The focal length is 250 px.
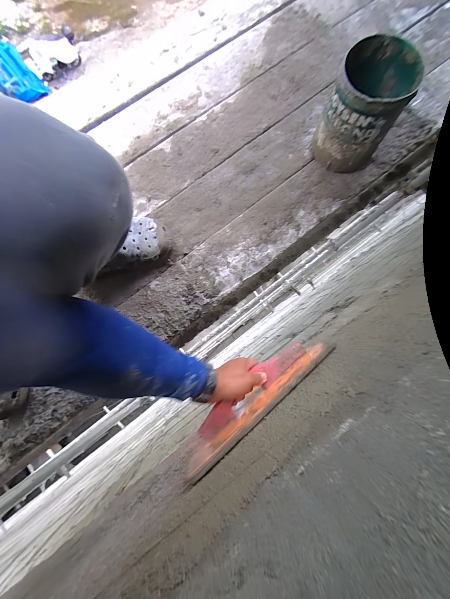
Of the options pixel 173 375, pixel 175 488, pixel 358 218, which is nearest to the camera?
pixel 173 375

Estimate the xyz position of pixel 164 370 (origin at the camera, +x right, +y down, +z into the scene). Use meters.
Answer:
(-0.089, 0.104, 0.363)

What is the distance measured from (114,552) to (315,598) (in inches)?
14.13

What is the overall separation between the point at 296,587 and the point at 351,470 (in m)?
0.085

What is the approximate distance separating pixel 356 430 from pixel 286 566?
0.122m

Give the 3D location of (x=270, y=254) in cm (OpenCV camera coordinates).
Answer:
(11.7, -11.7, 64.1)

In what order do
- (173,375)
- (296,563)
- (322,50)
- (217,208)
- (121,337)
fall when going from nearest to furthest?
(296,563) → (121,337) → (173,375) → (217,208) → (322,50)

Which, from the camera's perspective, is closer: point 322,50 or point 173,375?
point 173,375

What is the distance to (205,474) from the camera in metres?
0.367

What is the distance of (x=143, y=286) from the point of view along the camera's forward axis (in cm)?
64.5

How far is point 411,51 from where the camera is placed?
1.762ft

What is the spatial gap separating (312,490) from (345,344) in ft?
0.961

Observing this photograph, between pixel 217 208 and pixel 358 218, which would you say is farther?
pixel 358 218

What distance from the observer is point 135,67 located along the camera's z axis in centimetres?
70.7

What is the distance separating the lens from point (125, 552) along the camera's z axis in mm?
332

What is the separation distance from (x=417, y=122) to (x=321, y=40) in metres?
0.408

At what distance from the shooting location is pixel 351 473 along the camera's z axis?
0.195 m

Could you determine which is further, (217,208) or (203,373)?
(217,208)

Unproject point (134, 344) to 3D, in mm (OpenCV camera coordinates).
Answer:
(-124, 62, 337)

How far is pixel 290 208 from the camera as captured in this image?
669 millimetres

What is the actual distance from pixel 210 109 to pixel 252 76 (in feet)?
0.593

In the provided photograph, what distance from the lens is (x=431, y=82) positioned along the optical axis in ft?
2.507

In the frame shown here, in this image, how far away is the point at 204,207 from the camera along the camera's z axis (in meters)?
0.678
